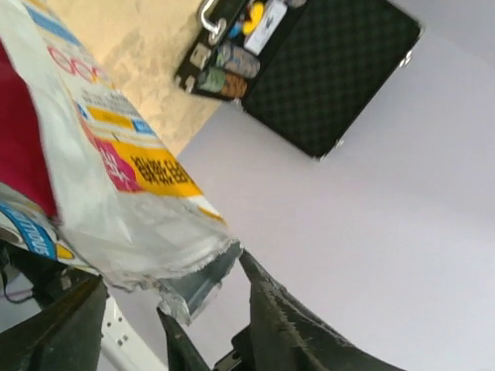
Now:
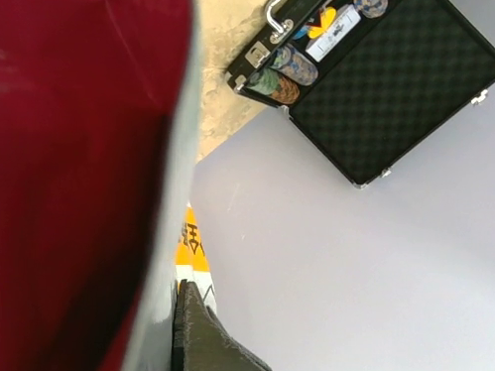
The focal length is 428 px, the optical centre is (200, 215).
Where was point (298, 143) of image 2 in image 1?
[255, 131]
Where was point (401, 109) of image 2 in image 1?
[340, 83]
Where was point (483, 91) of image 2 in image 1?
[408, 53]
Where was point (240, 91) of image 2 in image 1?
[192, 92]
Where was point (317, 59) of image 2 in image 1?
[257, 51]
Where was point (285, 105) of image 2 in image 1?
[236, 98]
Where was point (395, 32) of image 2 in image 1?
[320, 15]
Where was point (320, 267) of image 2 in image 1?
[299, 240]
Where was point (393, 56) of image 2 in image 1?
[323, 36]
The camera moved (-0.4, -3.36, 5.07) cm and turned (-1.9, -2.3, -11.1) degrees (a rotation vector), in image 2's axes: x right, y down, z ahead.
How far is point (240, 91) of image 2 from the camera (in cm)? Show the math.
In image 1: (192, 92)
Lens distortion: small
With the camera's turn undone = (192, 92) rotated by (1.9, 2.3, 11.1) degrees = (235, 79)
Disparity in y = 79 − 91 = -12 px
Pixels from centre = 79 − 215 = -136 px
Depth = (focal length × move down − pixels from centre × move ahead) ÷ disparity = (428 × (-3.36) − (-136) × 5.07) ÷ (-12) = (-1438.08 − (-689.52)) ÷ (-12) = -748.56 ÷ (-12) = 62.4 cm
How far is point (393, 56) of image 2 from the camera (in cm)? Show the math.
In image 1: (323, 36)
Lens distortion: small
With the camera's turn undone = (323, 36) rotated by (1.9, 2.3, 11.1) degrees = (378, 46)
Disparity in x = 378 − 393 = -15 px
Pixels from centre = 378 − 200 = 178 px
Depth = (focal length × move right − pixels from centre × move ahead) ÷ disparity = (428 × (-0.4) − 178 × 5.07) ÷ (-15) = (-171.2 − 902.46) ÷ (-15) = -1073.66 ÷ (-15) = 71.6 cm
